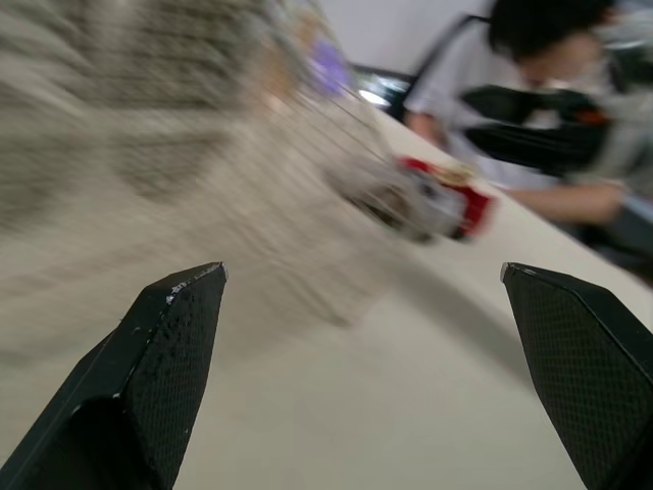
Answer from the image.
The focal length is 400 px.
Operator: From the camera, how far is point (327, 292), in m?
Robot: Point (327, 292) is at a depth of 0.317 m.
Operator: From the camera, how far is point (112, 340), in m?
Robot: Point (112, 340) is at a depth of 0.063 m.
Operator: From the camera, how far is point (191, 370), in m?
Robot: Point (191, 370) is at a depth of 0.077 m.
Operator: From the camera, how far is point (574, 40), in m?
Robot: Point (574, 40) is at a depth of 0.814 m.
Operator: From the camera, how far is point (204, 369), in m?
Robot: Point (204, 369) is at a depth of 0.086 m.
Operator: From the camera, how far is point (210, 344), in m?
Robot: Point (210, 344) is at a depth of 0.091 m.
